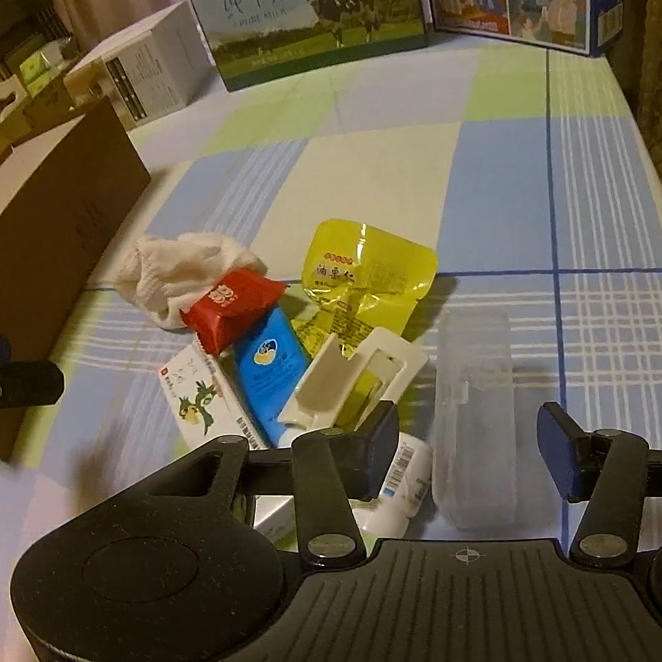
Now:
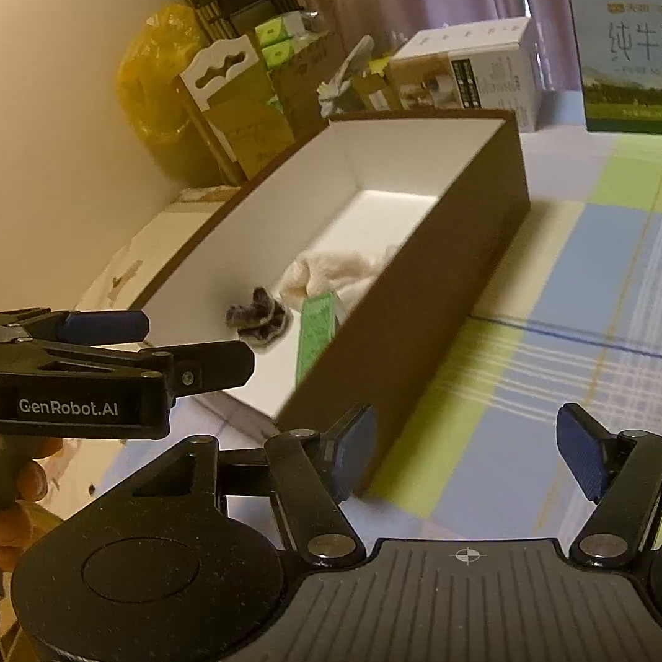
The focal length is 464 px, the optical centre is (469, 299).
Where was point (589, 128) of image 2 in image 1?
[229, 89]
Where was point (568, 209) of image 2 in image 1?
[179, 169]
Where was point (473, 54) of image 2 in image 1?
[119, 51]
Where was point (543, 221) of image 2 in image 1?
[156, 188]
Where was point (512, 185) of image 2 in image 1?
[115, 162]
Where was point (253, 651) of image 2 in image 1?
on the gripper
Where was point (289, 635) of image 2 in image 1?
on the gripper
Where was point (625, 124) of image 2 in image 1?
[257, 74]
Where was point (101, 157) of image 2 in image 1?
out of view
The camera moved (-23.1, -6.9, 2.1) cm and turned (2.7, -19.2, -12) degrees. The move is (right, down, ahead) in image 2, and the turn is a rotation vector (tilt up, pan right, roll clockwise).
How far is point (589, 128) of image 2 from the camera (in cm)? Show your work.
Same point in image 1: (229, 89)
Lens distortion: too large to triangulate
Depth by eye ≈ 56.6 cm
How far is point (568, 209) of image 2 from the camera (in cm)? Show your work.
Same point in image 1: (179, 169)
Lens distortion: too large to triangulate
Depth by eye ≈ 47.4 cm
